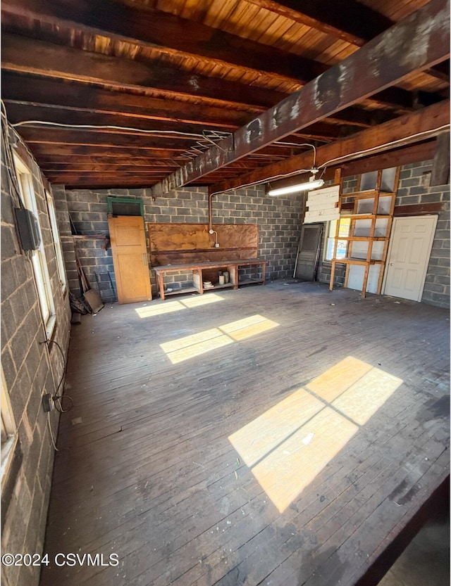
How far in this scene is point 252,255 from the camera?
7523mm

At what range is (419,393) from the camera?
98.2 inches

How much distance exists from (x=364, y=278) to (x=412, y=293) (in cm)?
107

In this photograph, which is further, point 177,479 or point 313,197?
point 313,197

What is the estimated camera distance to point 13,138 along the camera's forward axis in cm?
200

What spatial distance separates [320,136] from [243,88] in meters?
1.42

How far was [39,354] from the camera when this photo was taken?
182cm

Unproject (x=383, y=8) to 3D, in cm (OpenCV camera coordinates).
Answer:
(83, -150, 126)

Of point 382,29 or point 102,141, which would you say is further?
point 102,141

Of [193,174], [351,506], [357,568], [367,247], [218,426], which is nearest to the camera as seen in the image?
[357,568]

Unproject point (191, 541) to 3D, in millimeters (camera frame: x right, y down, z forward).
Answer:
(-191, 1387, 1338)

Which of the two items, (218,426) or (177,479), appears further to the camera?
(218,426)

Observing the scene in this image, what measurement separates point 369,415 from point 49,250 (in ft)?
13.7

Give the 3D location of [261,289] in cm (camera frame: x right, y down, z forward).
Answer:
(101, -10, 681)

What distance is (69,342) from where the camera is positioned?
12.2 ft

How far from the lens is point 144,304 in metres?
5.54

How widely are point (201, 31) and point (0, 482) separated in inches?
90.4

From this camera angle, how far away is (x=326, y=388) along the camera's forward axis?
8.46 feet

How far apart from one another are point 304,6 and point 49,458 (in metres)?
3.06

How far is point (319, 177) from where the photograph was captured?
177 inches

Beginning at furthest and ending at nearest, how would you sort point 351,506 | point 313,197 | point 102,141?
point 313,197 > point 102,141 > point 351,506

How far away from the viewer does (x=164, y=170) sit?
409cm

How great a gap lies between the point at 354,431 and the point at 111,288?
17.7 feet
